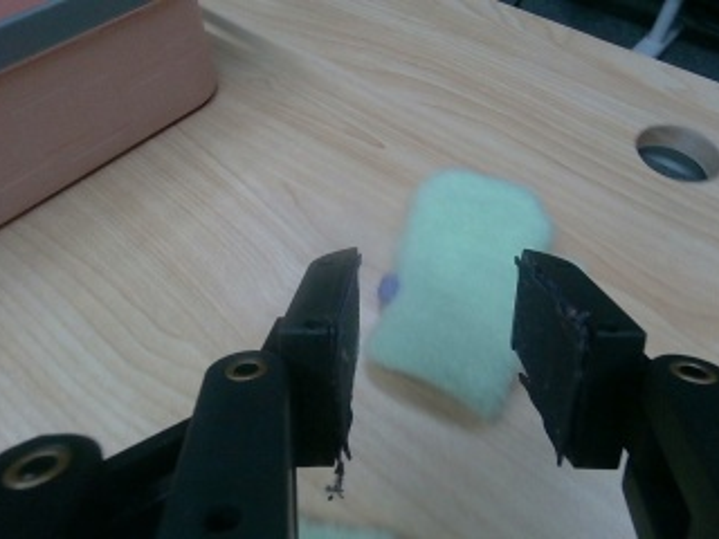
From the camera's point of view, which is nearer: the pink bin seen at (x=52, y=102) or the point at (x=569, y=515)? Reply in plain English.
That's the point at (x=569, y=515).

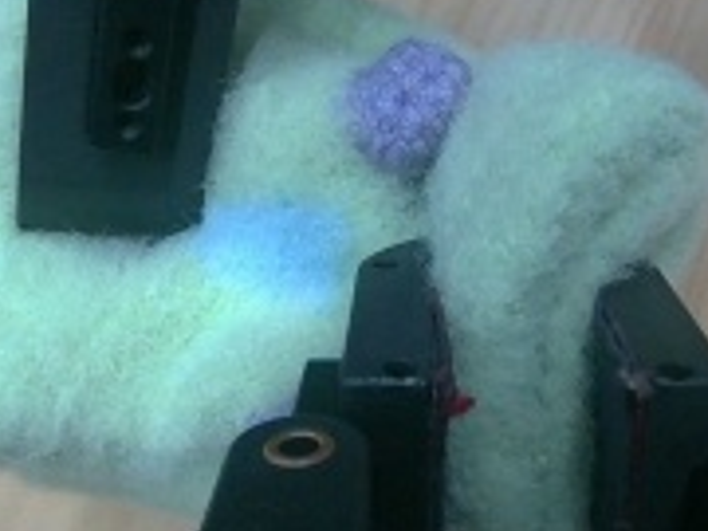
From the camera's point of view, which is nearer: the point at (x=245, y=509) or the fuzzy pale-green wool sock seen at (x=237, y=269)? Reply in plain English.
That's the point at (x=245, y=509).

